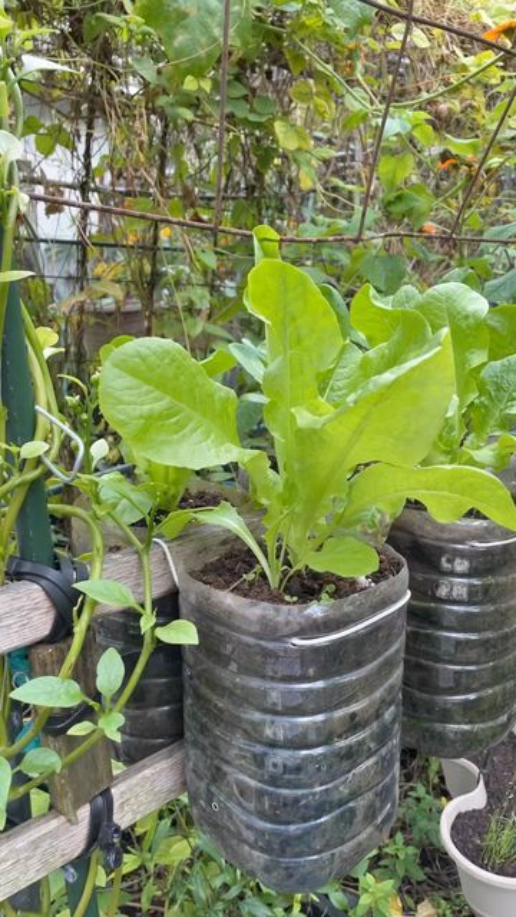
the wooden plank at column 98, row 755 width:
0.047 m
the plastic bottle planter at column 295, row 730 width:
0.150 m
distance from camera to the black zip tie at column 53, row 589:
0.728 m
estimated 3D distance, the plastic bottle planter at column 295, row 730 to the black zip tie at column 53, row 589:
0.192 m
